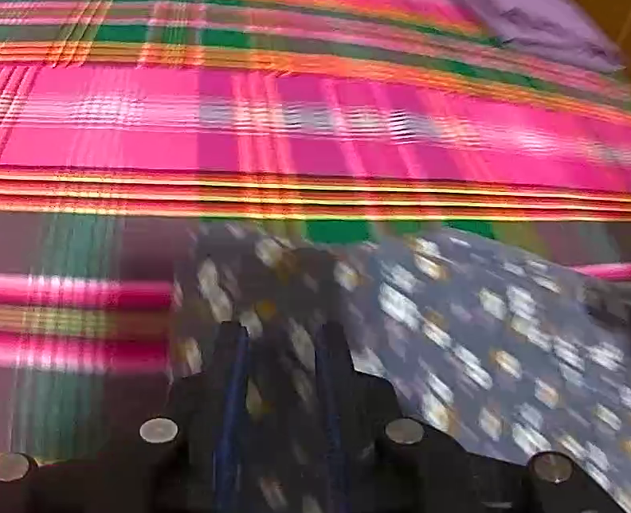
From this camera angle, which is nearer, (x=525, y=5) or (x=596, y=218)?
(x=596, y=218)

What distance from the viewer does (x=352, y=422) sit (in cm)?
8.6

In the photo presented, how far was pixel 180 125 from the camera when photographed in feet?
0.83

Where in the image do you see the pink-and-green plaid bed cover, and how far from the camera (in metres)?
(209, 127), 0.259 metres

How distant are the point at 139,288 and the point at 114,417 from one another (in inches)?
2.17

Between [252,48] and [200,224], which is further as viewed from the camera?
[252,48]

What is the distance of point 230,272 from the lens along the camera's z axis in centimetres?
16.7

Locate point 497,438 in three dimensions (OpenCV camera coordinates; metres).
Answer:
(0.063, 0.064, 0.153)

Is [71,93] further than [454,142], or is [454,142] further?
[454,142]

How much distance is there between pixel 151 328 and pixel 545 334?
0.15 meters

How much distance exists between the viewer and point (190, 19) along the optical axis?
0.34m

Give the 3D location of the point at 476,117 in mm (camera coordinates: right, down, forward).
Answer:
(120, -100, 335)

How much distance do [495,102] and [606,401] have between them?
266 mm

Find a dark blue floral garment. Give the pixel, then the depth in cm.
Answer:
(488,350), 17.2 cm

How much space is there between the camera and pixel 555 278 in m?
0.20

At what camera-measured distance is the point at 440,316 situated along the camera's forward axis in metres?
0.18

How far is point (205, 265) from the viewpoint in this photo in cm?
16.5

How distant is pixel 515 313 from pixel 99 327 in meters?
0.16

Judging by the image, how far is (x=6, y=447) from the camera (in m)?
0.13
